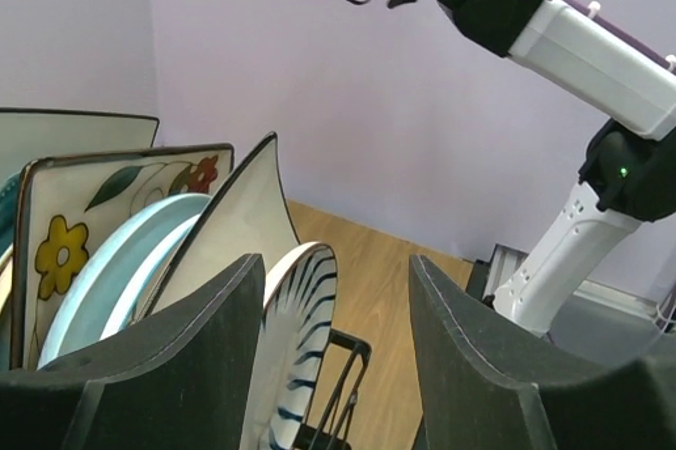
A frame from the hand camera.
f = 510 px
To bring the tool in line with the pale blue round plate @ (77, 327), nudge it left.
The flower-print square plate @ (77, 199) is positioned to the gripper's left.
Along the gripper's pointing direction, the flower-print square plate @ (77, 199) lies ahead of the fingertips by 10 cm.
The pale blue round plate @ (77, 327) lies ahead of the gripper tips, along the gripper axis, by 4 cm.
